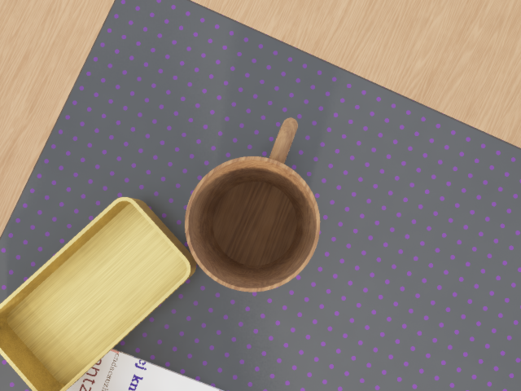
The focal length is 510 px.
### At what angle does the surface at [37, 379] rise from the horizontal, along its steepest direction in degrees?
90

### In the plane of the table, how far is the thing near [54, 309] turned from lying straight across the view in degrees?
43

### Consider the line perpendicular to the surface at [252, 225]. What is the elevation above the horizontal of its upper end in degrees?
90

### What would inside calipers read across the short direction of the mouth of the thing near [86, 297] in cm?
7

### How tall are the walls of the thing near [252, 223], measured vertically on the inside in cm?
9

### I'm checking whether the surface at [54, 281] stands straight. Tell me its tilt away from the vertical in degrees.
90

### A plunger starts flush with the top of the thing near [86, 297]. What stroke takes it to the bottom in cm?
3

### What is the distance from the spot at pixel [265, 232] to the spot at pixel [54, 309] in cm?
17

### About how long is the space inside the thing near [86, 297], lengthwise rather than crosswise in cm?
13

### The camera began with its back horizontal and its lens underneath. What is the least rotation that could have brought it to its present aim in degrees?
3

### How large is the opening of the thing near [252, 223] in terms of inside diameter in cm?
7

